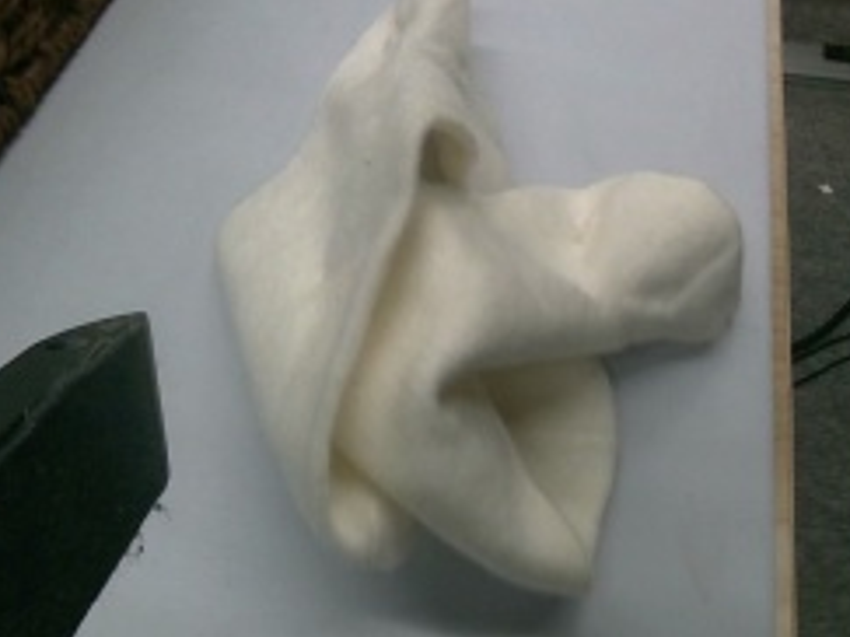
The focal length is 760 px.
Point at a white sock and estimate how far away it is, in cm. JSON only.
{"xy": [480, 337], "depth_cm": 12.2}
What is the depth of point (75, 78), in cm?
22.7
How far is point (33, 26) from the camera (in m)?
0.215
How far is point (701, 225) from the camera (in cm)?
15.8
